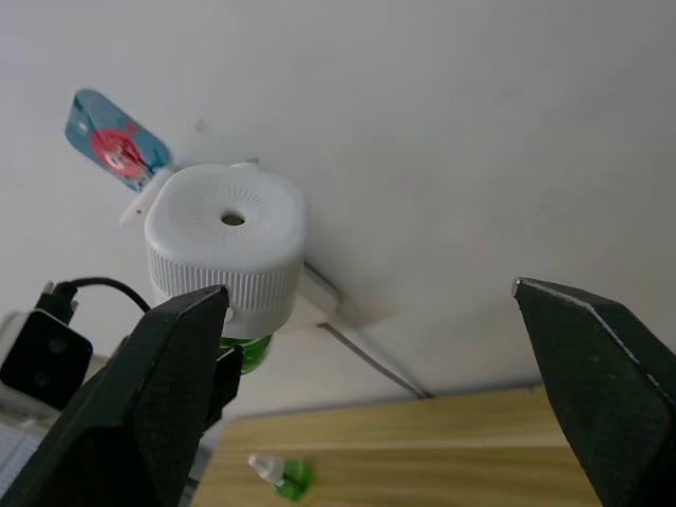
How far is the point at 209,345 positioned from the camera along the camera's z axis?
0.288 feet

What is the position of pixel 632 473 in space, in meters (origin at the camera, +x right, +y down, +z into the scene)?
(0.044, 0.033, 0.063)

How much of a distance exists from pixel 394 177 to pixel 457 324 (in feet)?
0.522

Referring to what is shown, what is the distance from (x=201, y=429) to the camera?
80 mm

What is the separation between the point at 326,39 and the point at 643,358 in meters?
0.214

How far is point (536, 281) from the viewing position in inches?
3.94

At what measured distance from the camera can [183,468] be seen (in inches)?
2.78

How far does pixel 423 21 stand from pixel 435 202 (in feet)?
0.366

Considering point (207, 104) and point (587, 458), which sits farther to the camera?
point (207, 104)

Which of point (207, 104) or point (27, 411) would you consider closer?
point (27, 411)

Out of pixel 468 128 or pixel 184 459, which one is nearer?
pixel 184 459

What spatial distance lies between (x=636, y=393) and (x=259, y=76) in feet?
0.796

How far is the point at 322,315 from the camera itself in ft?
1.132

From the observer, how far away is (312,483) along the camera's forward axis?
501 millimetres

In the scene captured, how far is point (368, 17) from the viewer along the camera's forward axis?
8.23 inches

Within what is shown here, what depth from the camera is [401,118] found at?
241 mm

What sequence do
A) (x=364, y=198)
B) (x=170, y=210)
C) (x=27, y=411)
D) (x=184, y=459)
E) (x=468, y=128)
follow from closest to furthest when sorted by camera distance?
(x=184, y=459) < (x=170, y=210) < (x=27, y=411) < (x=468, y=128) < (x=364, y=198)

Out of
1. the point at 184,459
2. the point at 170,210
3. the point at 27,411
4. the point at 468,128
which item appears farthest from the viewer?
the point at 468,128

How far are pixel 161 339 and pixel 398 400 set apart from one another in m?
0.461

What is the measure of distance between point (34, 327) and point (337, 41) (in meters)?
0.206

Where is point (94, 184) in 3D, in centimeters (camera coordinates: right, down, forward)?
(-21.5, -6.1, 35.6)

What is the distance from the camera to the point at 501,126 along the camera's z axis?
0.227 m

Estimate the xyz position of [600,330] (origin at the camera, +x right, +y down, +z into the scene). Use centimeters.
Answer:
(4.4, 1.3, 7.0)
